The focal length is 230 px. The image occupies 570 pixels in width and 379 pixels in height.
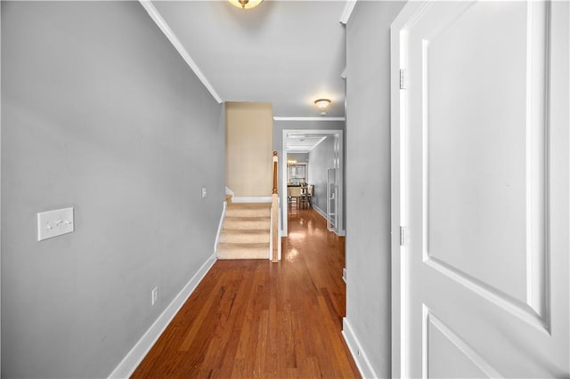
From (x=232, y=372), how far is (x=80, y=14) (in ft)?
7.08

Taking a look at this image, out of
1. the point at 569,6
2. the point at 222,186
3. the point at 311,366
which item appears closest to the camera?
the point at 569,6

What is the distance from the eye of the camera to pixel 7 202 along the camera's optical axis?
841mm

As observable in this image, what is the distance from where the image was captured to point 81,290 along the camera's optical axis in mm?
1151

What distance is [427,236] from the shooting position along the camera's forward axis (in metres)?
0.90

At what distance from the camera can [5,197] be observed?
0.83m

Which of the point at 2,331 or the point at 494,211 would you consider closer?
the point at 494,211

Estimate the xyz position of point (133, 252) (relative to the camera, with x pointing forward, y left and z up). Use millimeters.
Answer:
(1560, 1017, -420)

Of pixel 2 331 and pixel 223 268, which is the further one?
pixel 223 268

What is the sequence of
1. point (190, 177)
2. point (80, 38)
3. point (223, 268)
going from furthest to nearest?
1. point (223, 268)
2. point (190, 177)
3. point (80, 38)

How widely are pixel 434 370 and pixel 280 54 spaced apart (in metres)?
2.62

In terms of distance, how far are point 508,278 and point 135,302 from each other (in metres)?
1.94

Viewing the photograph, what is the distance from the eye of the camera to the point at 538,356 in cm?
51

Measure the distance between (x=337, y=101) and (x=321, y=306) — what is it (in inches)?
123

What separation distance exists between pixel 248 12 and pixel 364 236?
6.13ft

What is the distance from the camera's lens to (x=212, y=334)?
182 centimetres

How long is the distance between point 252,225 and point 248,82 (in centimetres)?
224

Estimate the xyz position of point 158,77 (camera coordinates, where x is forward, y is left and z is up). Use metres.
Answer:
(1.88, 1.02, 0.90)

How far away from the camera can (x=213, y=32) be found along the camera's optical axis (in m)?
2.01

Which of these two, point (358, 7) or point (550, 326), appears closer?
point (550, 326)

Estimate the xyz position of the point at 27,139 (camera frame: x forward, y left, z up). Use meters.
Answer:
(0.90, 1.00, 0.20)

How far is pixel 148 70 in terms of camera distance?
174cm

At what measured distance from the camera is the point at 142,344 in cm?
160
